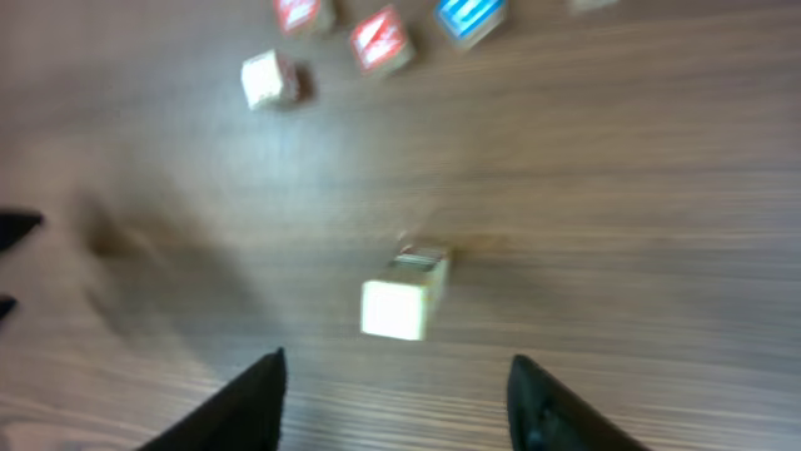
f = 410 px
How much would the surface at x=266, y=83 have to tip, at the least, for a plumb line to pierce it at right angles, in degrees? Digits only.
1
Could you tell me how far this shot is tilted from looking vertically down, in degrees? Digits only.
16
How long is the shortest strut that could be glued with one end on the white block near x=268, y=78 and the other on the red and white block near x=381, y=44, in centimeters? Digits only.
5.4
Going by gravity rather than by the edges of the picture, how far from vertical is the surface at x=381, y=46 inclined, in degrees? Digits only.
82
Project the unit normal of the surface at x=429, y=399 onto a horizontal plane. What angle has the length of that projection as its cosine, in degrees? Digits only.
90
